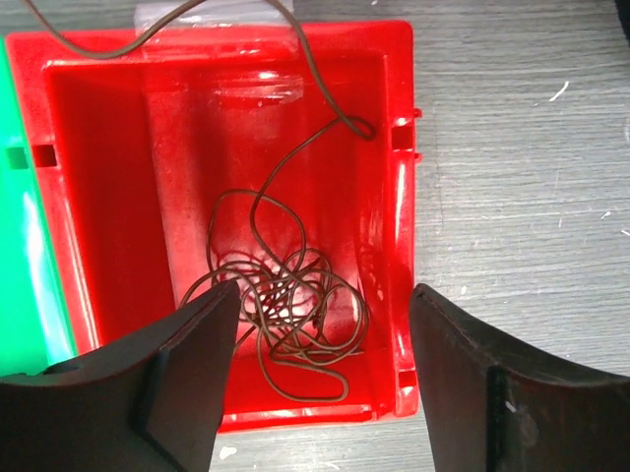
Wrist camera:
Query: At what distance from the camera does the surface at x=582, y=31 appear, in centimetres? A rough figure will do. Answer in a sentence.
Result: From where the picture was taken, the surface at x=582, y=31 is about 20 centimetres away.
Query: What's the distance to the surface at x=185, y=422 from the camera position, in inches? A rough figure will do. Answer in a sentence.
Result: The z-distance from the camera to the surface at x=185, y=422 is 4 inches.
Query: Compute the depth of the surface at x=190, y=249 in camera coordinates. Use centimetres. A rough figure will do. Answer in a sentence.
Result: The surface at x=190, y=249 sits 22 centimetres from the camera.
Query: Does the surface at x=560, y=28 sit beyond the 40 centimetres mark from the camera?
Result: no
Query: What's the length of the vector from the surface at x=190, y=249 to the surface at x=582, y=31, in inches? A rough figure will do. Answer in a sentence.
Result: Measured in 3D, the distance from the surface at x=190, y=249 to the surface at x=582, y=31 is 9 inches.
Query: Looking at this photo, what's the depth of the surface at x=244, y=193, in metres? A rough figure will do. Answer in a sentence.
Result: The distance from the camera to the surface at x=244, y=193 is 0.21 metres.
